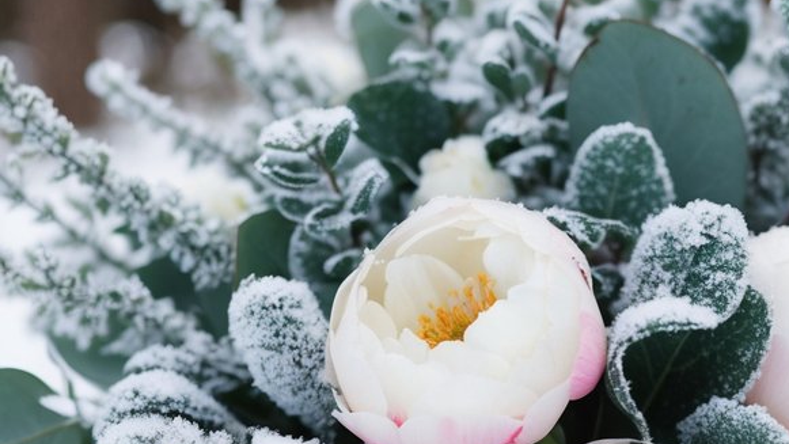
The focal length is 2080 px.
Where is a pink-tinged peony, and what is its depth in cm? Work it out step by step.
Pixel: (465, 336)
Edge pixels: (349, 428), (573, 246)
Apparent span = √((573 − 349)² + (428 − 246)²) = 289 px
Real span ≈ 8.4 cm
Distance = focal length × real span / apparent span = 2080 × 8.4 / 289 = 60.5 cm
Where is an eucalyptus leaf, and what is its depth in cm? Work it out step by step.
Pixel: (664, 106)
Edge pixels: (590, 45), (744, 175)
Apparent span = √((744 − 590)² + (175 − 45)²) = 202 px
Real span ≈ 6.7 cm
Distance = focal length × real span / apparent span = 2080 × 6.7 / 202 = 69.0 cm
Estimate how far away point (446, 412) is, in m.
0.59
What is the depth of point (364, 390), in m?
0.60
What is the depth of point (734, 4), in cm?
76.0
